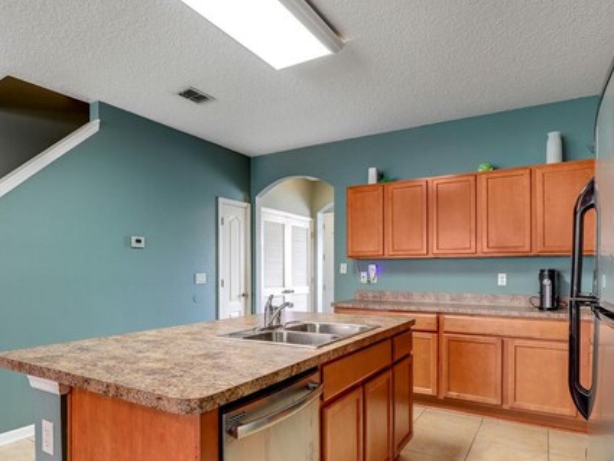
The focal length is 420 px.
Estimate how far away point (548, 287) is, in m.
3.705
